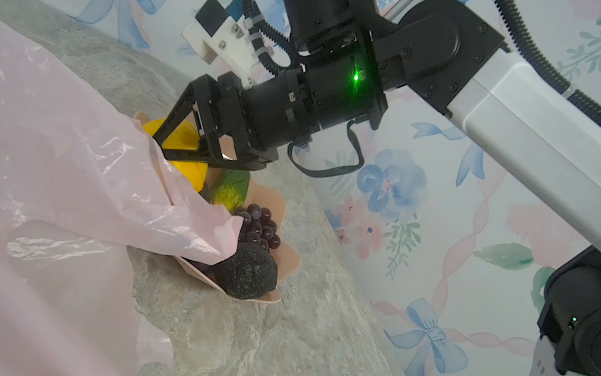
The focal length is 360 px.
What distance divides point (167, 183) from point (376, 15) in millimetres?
203

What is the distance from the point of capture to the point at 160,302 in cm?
34.4

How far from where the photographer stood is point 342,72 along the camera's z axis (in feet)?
1.042

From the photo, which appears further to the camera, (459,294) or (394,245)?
(394,245)

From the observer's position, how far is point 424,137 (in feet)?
2.714

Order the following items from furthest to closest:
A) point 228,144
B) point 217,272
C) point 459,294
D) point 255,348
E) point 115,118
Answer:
point 459,294 > point 255,348 > point 217,272 > point 228,144 > point 115,118

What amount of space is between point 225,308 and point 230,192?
130 millimetres

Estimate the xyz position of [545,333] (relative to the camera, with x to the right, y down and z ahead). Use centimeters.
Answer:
(23.1, 13.2, 36.6)

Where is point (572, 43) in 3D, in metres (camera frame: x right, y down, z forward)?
(0.460, -0.226, 0.720)

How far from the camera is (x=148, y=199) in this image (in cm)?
23.7

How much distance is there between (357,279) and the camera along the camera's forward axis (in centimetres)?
85.3

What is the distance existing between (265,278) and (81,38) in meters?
0.401

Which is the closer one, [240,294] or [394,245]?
[240,294]

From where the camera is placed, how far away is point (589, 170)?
0.300 meters

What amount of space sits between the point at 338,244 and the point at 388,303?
0.161m

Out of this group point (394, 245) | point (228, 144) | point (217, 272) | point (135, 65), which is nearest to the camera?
point (228, 144)

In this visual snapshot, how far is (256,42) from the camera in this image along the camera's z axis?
0.350 m

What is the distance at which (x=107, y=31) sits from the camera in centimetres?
56.1

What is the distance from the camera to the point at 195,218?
0.256 metres

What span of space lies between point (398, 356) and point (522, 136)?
61.3 cm

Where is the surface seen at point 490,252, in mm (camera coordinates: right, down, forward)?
(353, 118, 729)

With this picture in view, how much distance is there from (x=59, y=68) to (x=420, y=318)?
0.759 meters

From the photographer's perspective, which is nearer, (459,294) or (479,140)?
(479,140)
